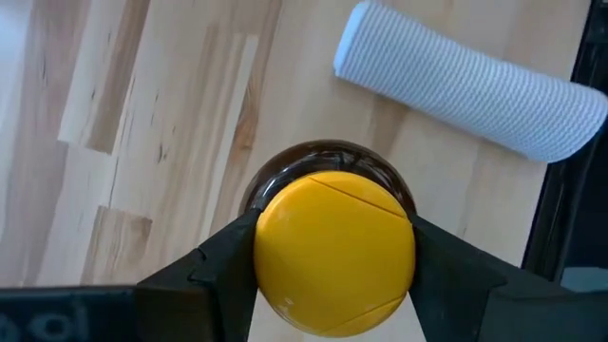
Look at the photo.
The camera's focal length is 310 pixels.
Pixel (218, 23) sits 23.5 centimetres from the camera.
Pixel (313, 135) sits 23.5 centimetres from the camera.
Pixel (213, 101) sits 23.6 centimetres from the camera.
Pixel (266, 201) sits 10.9 centimetres from the camera.
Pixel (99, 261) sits 23.8 centimetres from the camera.
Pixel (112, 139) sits 23.7 centimetres from the camera.
